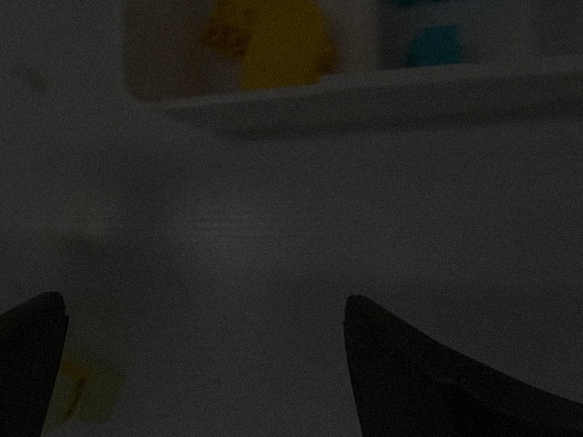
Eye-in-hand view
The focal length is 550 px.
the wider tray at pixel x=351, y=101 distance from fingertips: 14.4 centimetres
